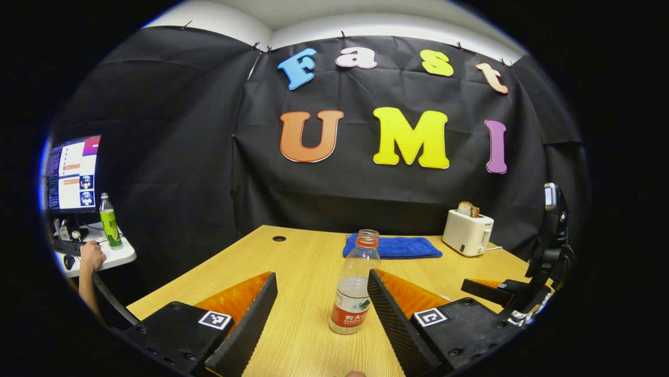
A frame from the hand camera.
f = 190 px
[INFO] the point at (318, 248) depth (from camera): 58.2 centimetres
[INFO] direct distance the point at (277, 240)–the wooden table at (302, 258): 16.3 centimetres
[INFO] depth to the wooden table at (302, 258): 49.2 centimetres
[INFO] Euclidean the point at (425, 254)–the point at (177, 188): 96.8 centimetres
